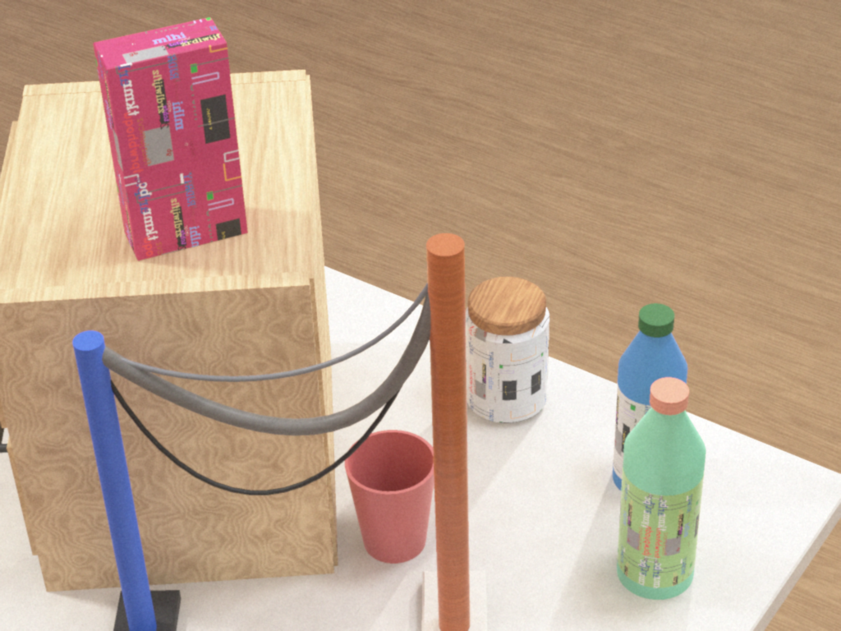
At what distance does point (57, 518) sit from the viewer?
1467 millimetres

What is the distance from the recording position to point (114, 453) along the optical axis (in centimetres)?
132.9

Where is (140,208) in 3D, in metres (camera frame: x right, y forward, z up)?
(-0.210, 1.331, 0.081)

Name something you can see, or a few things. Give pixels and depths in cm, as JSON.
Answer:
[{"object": "box", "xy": [172, 136], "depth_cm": 130.4}, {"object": "bottle", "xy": [661, 496], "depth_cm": 141.9}]

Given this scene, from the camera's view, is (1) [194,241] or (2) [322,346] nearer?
(1) [194,241]

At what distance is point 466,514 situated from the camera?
1.372m

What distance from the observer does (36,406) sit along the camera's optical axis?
54.68 inches

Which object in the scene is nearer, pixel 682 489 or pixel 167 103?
pixel 167 103

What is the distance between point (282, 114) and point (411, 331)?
343 millimetres

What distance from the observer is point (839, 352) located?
2.663 m

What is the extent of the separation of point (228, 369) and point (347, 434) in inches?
12.13

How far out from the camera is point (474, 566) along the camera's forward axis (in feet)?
5.024

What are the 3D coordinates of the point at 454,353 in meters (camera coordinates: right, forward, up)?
(0.024, 1.260, -0.027)

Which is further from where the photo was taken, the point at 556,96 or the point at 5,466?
the point at 556,96

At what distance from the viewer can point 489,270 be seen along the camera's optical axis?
2.842 metres

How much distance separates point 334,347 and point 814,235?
1.351 metres

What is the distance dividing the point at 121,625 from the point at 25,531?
16.4cm

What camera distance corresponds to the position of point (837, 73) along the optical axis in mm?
3274
